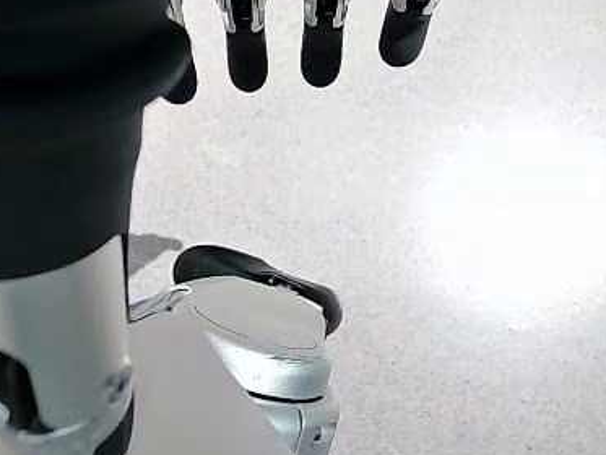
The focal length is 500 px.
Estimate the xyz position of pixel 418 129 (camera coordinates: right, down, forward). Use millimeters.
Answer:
(138, -117, 592)

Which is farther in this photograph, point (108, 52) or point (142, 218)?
point (142, 218)

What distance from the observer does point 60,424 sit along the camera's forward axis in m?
0.074

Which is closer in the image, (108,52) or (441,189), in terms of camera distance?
(108,52)

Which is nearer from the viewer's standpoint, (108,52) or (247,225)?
(108,52)

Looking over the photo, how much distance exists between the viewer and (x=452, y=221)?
58.3 cm

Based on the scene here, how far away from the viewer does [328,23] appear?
0.149m

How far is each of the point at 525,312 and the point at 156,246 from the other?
43.1 centimetres

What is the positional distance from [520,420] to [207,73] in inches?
21.06

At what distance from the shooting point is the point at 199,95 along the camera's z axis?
604 mm

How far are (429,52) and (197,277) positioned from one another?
15.18 inches

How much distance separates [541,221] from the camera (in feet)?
1.900

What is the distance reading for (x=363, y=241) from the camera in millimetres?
585

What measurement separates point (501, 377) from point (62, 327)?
1.905ft

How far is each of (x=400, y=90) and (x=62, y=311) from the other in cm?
58.2

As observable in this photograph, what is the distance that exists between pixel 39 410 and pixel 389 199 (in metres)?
0.539

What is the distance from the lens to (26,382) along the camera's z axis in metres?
0.066

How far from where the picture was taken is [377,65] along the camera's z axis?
23.63 inches

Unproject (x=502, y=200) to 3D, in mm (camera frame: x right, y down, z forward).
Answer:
(232, -31, 583)

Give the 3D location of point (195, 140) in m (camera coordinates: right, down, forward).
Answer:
(-0.131, -0.105, 0.600)

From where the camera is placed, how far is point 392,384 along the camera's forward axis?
573 mm
